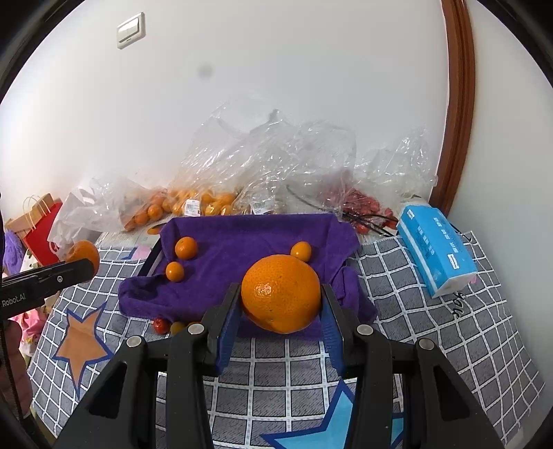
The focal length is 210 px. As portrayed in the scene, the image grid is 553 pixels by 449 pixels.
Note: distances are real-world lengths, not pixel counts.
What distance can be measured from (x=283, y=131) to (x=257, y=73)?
146 mm

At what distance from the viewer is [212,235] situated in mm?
391

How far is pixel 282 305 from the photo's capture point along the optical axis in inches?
3.64

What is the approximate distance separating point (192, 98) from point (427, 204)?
2.042ft

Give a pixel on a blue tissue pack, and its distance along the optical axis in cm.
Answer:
(437, 249), 24.7 cm

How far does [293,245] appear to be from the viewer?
0.360 meters

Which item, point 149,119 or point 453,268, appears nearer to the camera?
point 453,268

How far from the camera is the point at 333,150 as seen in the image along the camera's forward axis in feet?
0.956

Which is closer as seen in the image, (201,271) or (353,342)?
(353,342)

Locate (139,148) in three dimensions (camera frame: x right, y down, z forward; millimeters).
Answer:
(-373, -230, 442)

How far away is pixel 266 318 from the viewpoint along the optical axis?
0.308 feet

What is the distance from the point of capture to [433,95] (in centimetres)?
33.0

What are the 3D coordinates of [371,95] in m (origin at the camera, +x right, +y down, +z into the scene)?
(0.202, -0.306, 0.363)

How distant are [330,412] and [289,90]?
0.536 metres

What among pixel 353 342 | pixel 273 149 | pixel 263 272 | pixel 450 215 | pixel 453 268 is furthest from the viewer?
pixel 450 215

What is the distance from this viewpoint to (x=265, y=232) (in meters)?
0.386

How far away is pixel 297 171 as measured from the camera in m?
0.351

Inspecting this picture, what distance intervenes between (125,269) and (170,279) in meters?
0.137
